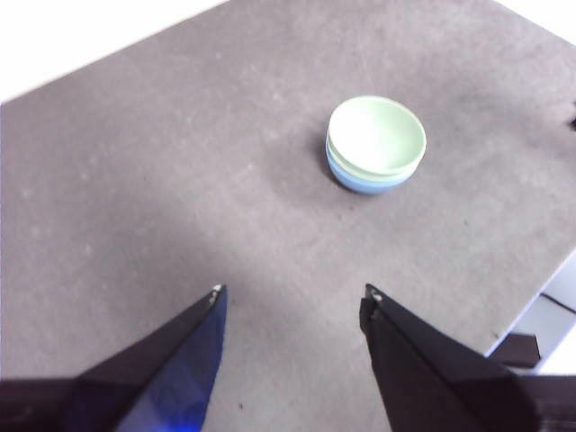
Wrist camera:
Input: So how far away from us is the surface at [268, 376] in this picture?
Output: about 0.476 metres
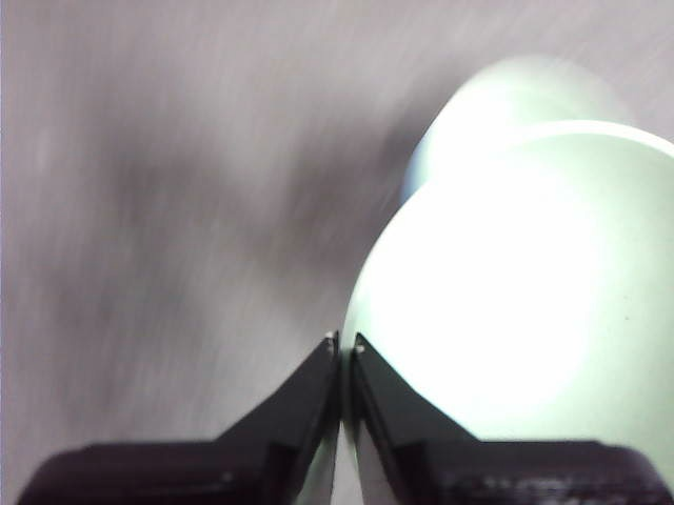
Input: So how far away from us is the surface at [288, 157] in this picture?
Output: about 0.338 metres
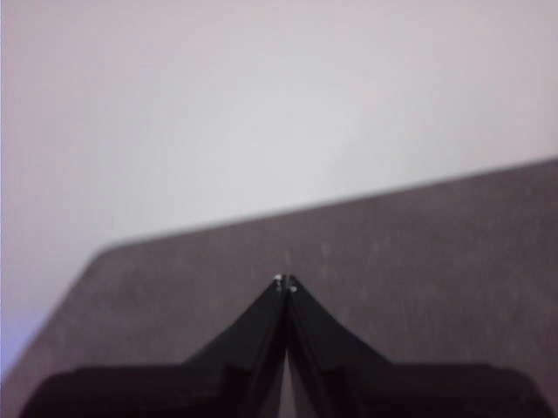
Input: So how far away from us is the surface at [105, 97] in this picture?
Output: about 0.683 metres
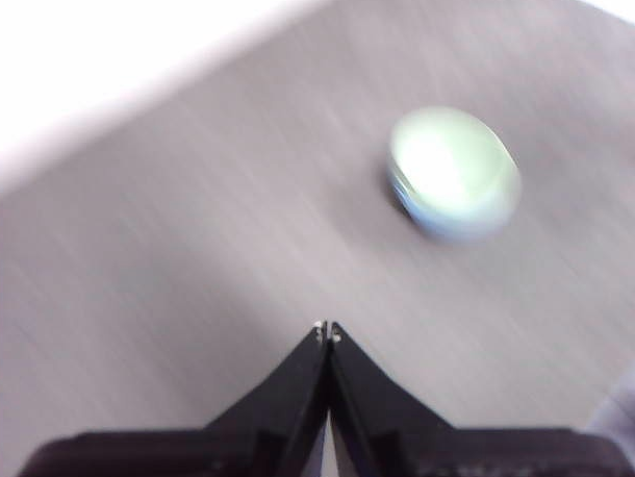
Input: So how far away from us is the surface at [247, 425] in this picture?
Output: about 0.079 metres
